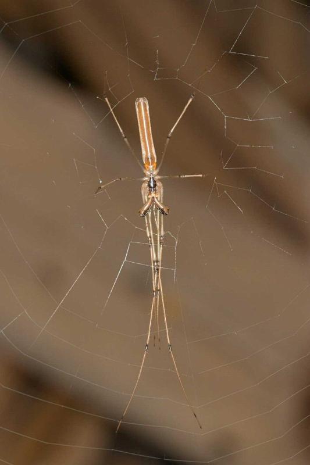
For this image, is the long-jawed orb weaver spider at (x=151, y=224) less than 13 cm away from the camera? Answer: Yes
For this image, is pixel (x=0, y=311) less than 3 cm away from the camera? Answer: No
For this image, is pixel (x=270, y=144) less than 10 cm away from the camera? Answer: Yes
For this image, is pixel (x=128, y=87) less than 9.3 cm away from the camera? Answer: Yes
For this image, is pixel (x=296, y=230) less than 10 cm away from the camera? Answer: Yes
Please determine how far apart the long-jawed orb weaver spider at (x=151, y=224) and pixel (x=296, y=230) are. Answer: 0.017 m
